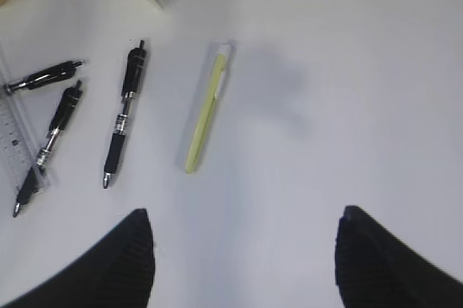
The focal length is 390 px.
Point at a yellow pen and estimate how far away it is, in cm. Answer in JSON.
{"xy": [218, 73], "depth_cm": 36.6}
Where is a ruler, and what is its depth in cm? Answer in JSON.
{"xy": [9, 137], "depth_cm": 39.3}
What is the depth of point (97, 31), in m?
0.393
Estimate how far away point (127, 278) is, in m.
0.095
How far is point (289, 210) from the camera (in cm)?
36.6
